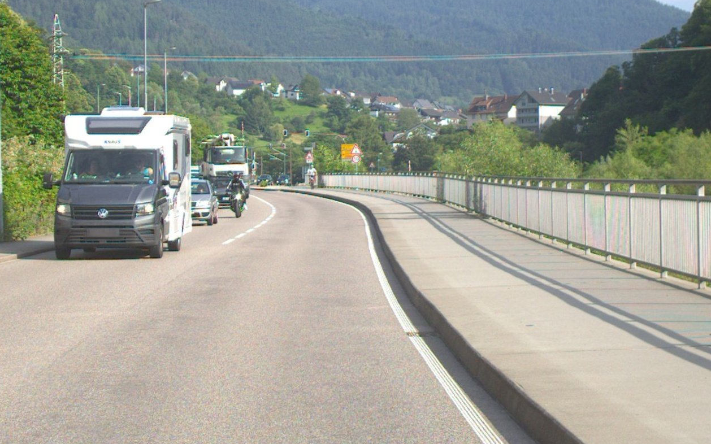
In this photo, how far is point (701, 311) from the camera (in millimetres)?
18638

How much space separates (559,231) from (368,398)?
2440 centimetres

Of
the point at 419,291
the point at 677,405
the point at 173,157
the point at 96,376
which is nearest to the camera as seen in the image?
the point at 677,405

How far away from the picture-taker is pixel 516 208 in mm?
49211

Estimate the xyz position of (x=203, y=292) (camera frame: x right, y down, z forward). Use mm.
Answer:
(-1995, 920, 25424)

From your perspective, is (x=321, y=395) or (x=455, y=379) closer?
(x=321, y=395)

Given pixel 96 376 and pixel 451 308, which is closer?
pixel 96 376

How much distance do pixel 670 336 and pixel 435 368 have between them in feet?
6.45

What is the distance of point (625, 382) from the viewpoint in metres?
12.8

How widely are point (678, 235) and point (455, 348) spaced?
686cm

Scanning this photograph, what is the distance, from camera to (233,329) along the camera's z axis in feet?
64.2

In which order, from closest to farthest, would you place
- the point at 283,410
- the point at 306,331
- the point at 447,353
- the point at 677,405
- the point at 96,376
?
the point at 677,405
the point at 283,410
the point at 96,376
the point at 447,353
the point at 306,331

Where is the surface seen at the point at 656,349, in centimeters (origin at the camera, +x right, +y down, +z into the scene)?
(233, 98, 1509)

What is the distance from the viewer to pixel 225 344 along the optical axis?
58.4 feet

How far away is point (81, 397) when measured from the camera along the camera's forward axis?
44.3 feet

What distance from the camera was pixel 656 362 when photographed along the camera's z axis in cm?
1411

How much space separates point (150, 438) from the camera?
1149cm

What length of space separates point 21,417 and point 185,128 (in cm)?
2614

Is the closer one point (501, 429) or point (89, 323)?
point (501, 429)

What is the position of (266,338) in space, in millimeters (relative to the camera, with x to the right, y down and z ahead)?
(-855, 1114, 18599)

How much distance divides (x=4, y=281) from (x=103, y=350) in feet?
36.1

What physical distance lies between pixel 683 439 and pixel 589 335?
638 centimetres

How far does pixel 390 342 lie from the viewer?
18.5 metres
